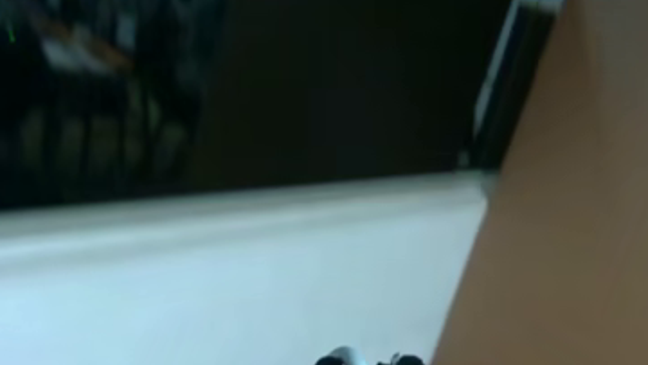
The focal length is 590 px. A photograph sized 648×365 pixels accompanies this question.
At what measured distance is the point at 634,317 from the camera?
2.727 ft

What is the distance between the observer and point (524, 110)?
3.063 feet

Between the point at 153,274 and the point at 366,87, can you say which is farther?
the point at 366,87

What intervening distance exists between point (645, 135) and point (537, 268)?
0.271m

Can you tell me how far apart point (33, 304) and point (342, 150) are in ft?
1.301

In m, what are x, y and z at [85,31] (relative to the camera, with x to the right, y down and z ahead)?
(-0.200, -0.127, 0.507)

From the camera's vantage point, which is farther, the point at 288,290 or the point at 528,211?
the point at 528,211

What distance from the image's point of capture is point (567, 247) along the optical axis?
89.6 cm

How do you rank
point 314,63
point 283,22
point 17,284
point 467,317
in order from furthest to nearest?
point 467,317, point 314,63, point 283,22, point 17,284

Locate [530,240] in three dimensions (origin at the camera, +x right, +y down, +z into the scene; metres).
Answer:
(0.341, 0.095, 0.944)

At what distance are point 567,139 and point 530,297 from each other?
27.0cm

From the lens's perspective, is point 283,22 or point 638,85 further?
point 638,85

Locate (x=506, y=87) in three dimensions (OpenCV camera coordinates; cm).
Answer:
(28.9, -15.1, 90.6)

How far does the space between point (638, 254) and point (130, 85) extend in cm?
71.9

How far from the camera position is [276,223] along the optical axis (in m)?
0.675

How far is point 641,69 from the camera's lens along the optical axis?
0.803 metres

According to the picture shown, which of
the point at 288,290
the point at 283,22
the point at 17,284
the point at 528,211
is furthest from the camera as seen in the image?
the point at 528,211

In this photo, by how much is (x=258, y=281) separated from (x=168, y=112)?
222 millimetres

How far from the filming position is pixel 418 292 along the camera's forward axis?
3.146 ft

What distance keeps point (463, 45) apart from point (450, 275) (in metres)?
0.403

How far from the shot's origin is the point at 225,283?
2.139 feet

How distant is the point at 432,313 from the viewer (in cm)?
102.5

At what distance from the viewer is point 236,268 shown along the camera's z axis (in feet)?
2.145
